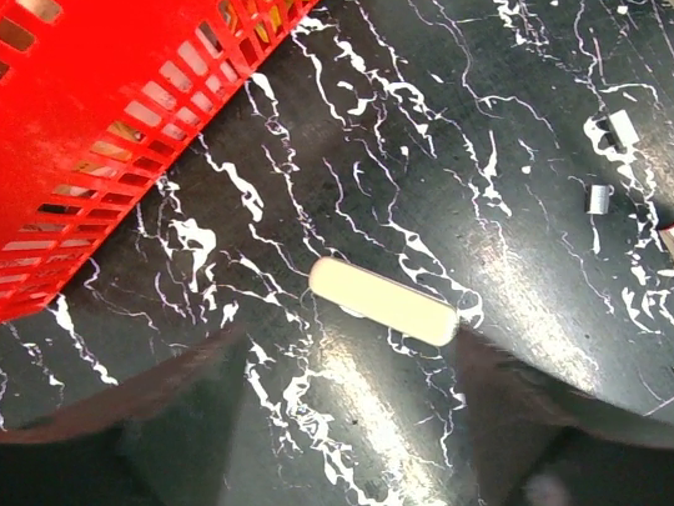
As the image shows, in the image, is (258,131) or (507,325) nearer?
(507,325)

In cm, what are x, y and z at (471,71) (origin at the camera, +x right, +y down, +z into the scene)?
(10.1, -13.6, 36.4)

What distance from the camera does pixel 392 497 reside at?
35.6 centimetres

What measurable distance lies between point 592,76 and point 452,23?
0.364 feet

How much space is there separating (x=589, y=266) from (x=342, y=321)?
0.611 feet

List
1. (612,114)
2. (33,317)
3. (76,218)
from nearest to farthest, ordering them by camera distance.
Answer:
(76,218) < (612,114) < (33,317)

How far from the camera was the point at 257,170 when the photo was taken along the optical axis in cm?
38.1

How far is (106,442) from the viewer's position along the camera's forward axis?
0.064 m

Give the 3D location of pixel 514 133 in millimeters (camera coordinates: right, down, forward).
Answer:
(132, -89, 358)

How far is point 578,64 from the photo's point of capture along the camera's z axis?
0.355m

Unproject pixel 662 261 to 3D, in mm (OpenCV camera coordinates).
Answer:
(236, 6, 341)

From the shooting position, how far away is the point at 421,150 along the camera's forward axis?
14.41 inches

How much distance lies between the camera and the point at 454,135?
0.364 metres

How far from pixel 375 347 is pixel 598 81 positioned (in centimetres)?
25.7

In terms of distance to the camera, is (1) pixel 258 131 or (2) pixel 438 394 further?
(1) pixel 258 131

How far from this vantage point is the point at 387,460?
14.10 inches

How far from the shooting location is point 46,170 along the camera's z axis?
26.2 centimetres

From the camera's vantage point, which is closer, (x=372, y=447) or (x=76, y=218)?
(x=76, y=218)

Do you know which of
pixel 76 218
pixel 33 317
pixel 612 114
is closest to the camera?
pixel 76 218

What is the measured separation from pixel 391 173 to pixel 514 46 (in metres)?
0.131

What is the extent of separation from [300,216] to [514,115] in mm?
177

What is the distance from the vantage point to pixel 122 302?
1.276 ft

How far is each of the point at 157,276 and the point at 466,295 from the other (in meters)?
0.238
